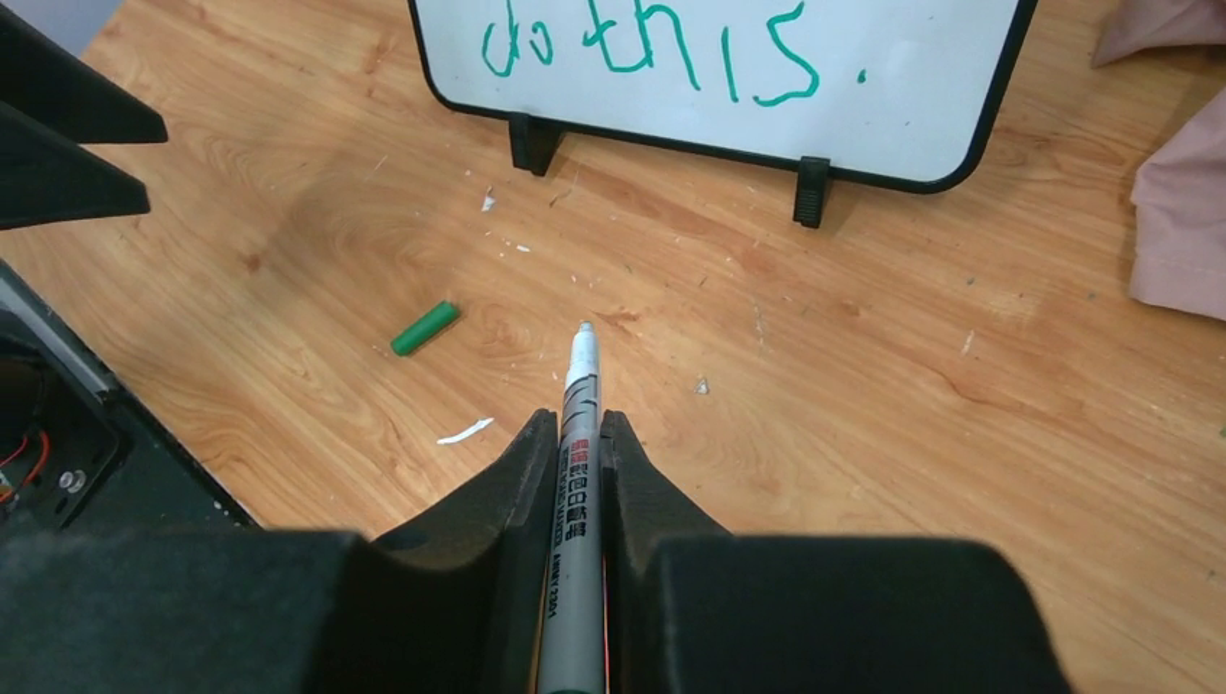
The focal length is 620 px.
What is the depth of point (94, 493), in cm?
38.5
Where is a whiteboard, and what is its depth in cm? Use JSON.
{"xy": [858, 83], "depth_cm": 25.4}
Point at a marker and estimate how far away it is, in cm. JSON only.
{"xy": [573, 635], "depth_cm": 8.7}
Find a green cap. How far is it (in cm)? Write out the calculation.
Position in the image: (427, 326)
Edge pixels: (395, 352), (453, 306)
Size in the image = sqrt((453 - 395)^2 + (352 - 306)^2) = 74 px
Actual size ≈ 4.1 cm
Distance from the camera = focal length * actual size / size in the image = 620 * 4.1 / 74 = 34.4 cm
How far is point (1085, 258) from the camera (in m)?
0.265
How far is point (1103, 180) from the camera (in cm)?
27.3
